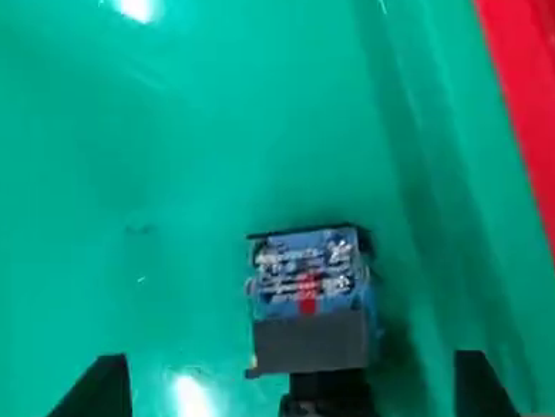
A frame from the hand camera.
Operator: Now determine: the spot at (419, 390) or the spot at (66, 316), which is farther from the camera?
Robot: spot at (66, 316)
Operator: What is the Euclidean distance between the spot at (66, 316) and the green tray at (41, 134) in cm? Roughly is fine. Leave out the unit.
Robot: 7
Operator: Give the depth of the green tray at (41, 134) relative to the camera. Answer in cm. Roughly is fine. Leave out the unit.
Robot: 23
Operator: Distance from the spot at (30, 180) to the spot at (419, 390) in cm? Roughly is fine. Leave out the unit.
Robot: 17
